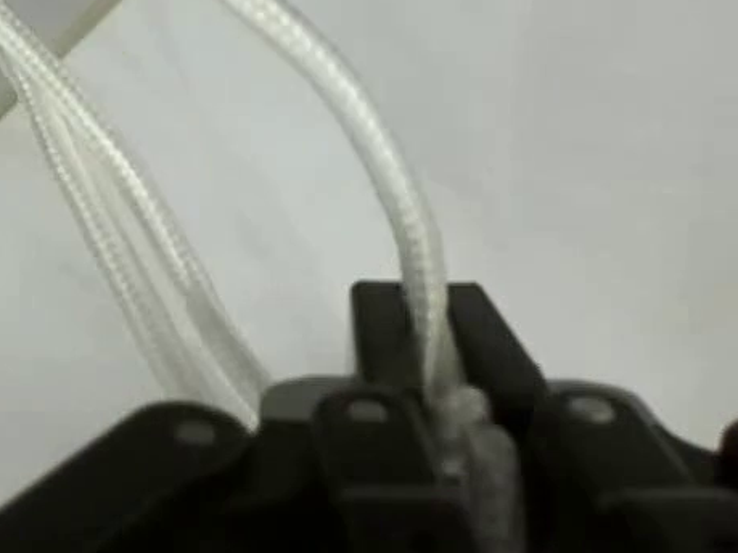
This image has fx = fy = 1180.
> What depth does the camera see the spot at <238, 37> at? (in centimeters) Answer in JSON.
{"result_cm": 33.7}
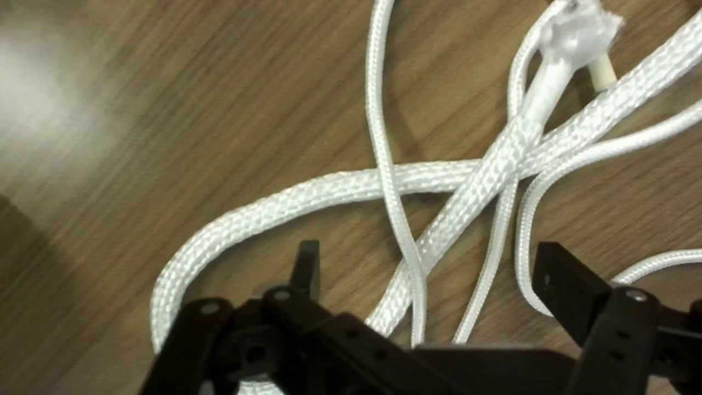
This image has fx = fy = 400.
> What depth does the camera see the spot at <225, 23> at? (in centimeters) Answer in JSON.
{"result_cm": 16.7}
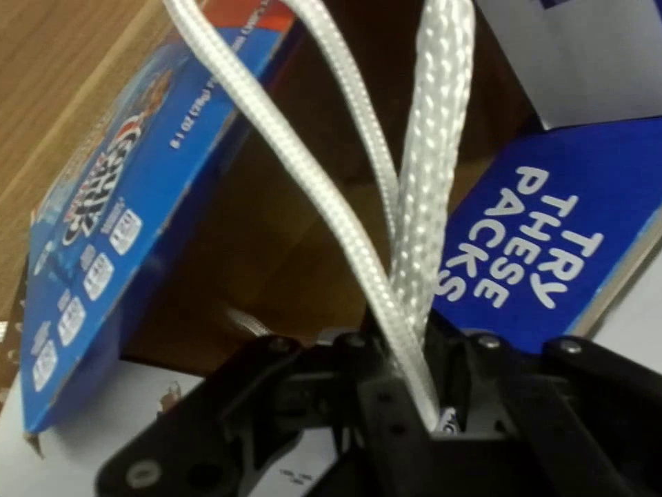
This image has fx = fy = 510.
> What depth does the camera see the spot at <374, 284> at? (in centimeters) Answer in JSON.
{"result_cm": 13.9}
